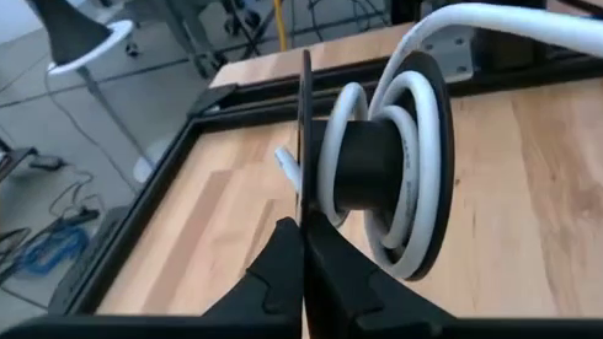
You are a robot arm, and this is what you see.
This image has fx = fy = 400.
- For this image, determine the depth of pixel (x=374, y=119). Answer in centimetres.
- 13.2 cm
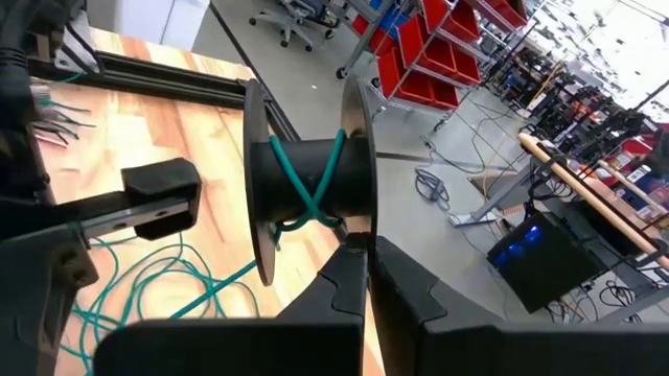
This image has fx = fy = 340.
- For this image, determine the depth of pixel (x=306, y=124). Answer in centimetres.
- 243.5 cm
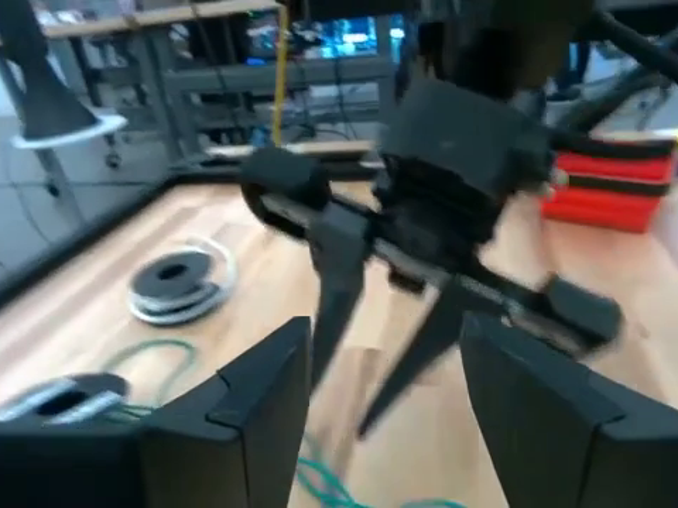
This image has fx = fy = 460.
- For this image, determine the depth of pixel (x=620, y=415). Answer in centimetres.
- 5.9 cm
